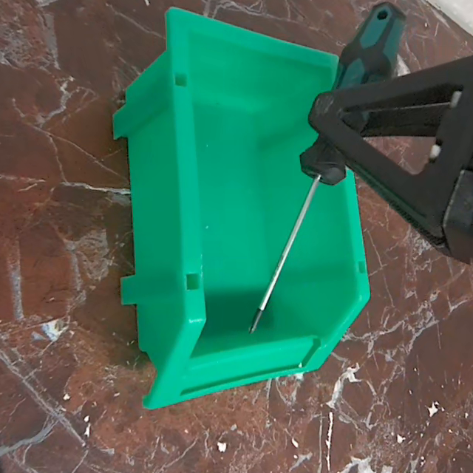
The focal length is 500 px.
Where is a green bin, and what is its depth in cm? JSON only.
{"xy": [210, 117], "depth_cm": 34.1}
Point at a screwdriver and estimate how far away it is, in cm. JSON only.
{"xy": [367, 55], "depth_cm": 23.3}
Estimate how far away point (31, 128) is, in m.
0.269
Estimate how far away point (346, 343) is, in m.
0.383
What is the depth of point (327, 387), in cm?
36.2
